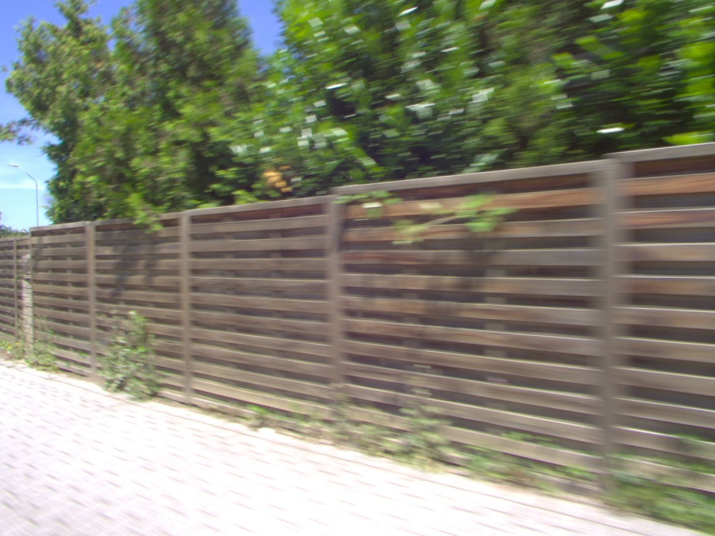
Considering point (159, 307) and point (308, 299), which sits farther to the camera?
point (159, 307)

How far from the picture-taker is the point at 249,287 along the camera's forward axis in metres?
4.06

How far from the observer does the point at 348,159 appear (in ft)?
13.7

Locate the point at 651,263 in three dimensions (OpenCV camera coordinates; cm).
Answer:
(149, -2, 247)

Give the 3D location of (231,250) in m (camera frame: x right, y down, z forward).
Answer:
(-1.11, -0.15, 4.19)

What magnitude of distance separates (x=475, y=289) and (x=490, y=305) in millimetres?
133

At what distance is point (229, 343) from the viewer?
422cm

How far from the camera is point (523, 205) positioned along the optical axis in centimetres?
279

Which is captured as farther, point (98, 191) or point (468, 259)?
point (98, 191)

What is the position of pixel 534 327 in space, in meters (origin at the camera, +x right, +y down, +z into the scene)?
(1.03, 0.33, 2.82)

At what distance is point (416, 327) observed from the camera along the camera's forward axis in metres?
3.20

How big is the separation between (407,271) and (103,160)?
3.36 m

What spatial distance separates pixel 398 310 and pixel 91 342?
4.21 meters

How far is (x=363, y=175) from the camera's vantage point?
4307 mm

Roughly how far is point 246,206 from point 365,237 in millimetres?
1224

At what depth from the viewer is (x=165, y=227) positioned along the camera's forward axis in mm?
4718

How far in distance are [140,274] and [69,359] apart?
1964 millimetres

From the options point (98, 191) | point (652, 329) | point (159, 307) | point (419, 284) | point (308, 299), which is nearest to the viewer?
point (652, 329)

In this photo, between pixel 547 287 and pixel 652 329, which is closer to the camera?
pixel 652 329

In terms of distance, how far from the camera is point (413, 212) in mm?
3167

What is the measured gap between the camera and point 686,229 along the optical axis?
237 cm

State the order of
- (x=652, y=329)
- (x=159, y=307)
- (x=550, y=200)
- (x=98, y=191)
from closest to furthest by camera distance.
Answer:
1. (x=652, y=329)
2. (x=550, y=200)
3. (x=159, y=307)
4. (x=98, y=191)

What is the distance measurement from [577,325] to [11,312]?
357 inches
